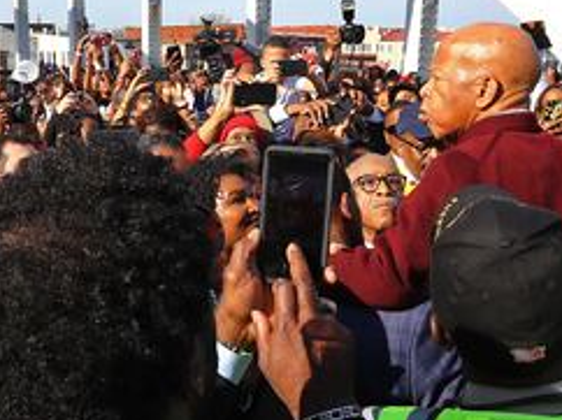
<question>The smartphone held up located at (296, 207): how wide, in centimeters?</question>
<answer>Approximately 7.6 cm</answer>
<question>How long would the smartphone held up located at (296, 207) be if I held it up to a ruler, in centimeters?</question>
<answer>Approximately 13.9 cm</answer>
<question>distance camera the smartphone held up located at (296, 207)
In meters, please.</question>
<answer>Approximately 1.033 m</answer>
